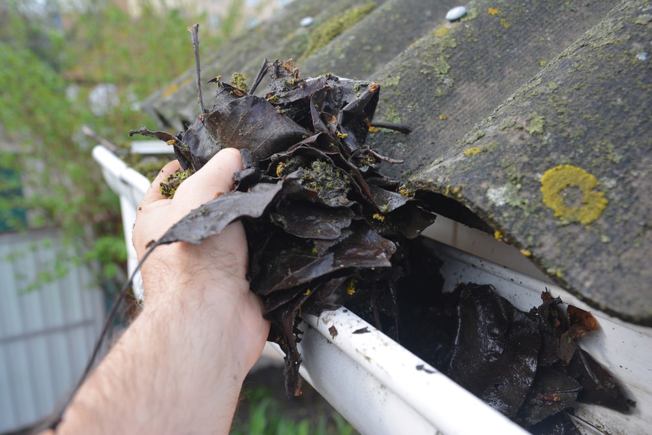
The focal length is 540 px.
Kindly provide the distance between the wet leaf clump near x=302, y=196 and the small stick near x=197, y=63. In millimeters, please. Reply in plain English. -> From the wet leaf clump near x=302, y=196 to the small stick near x=197, y=63 it is 180 mm.
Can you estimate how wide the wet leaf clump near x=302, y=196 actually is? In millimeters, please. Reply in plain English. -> The wet leaf clump near x=302, y=196 measures 193 mm across.
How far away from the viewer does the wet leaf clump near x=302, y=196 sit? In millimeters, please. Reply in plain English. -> The wet leaf clump near x=302, y=196 sits 407 mm from the camera.
